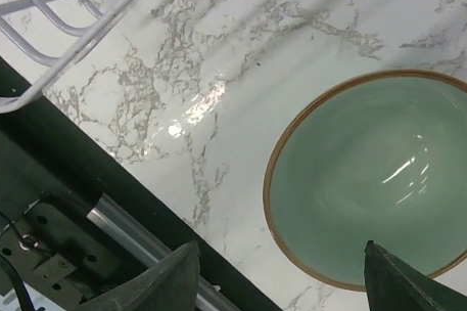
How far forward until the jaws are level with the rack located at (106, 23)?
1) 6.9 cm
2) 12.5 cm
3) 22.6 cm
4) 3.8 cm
2)
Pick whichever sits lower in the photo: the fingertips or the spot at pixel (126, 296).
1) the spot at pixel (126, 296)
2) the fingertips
1)
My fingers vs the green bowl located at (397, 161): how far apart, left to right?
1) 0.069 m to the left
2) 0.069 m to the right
2)
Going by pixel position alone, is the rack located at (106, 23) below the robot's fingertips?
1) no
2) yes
1)
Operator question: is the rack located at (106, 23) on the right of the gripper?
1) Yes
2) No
2)
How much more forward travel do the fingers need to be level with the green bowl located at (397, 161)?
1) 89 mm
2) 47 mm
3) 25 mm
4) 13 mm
1)
